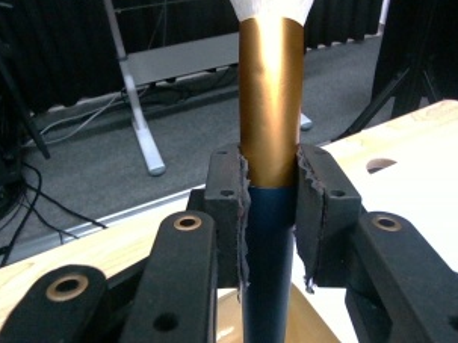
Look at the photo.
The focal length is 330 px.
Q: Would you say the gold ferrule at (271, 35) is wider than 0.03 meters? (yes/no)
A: No.
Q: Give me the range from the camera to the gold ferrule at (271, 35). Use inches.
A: 3.3 inches.
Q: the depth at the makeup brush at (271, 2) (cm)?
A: 8.6 centimeters.
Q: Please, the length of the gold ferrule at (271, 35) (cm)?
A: 4.4 centimeters.
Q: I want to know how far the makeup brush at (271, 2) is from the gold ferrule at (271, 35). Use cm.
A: 0.9 centimeters.
